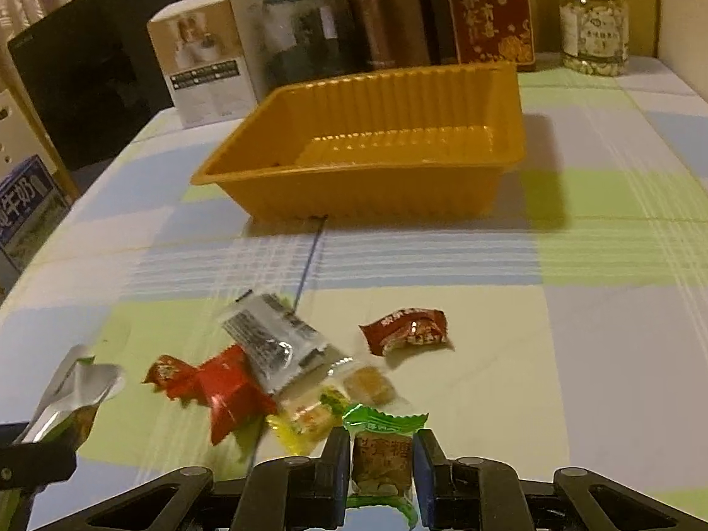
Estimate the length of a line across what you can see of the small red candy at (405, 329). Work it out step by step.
True size ≈ 5.1 cm
Edge pixels: (364, 337), (447, 323)
Size in pixels = √((447 − 364)² + (337 − 323)²) = 84 px
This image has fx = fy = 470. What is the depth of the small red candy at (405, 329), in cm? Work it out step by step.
Depth = focal length × true size ÷ size in pixels = 470 × 5.1 ÷ 84 = 28.5 cm
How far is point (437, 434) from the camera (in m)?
0.247
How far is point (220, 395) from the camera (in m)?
0.249
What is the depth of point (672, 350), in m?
0.249
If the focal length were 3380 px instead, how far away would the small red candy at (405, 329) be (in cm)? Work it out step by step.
Depth = focal length × true size ÷ size in pixels = 3380 × 5.1 ÷ 84 = 205.2 cm
